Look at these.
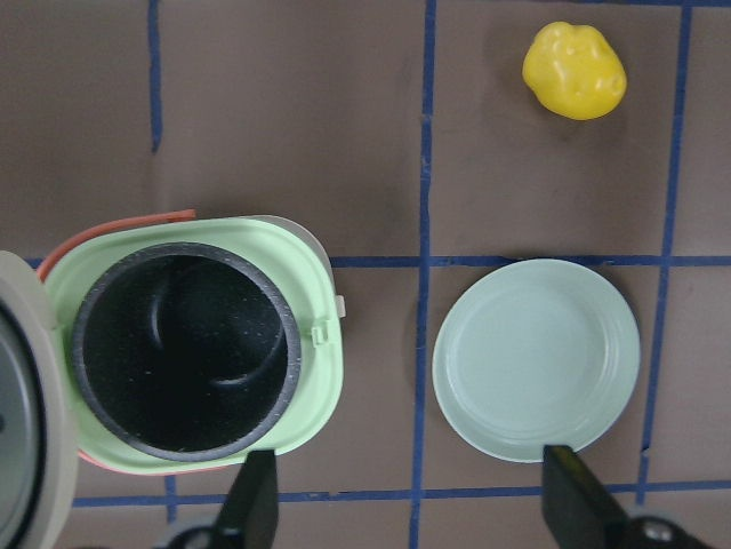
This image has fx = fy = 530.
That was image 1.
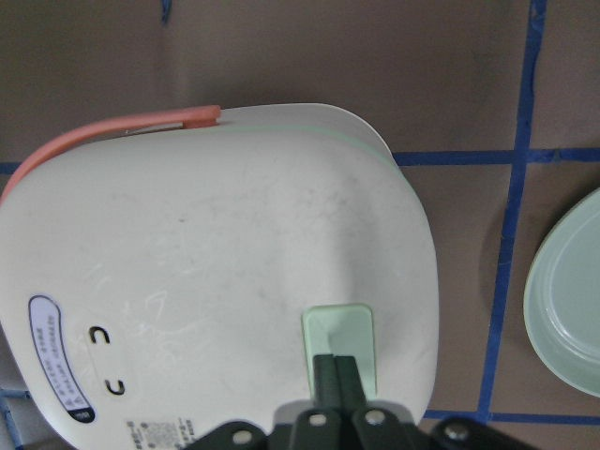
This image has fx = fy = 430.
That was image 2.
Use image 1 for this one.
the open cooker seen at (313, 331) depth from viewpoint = 32 cm
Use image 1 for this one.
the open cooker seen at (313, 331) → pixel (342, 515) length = 30 cm
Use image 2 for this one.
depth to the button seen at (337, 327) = 16 cm
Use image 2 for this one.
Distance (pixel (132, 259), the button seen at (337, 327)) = 8 cm
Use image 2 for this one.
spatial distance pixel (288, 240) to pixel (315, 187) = 2 cm
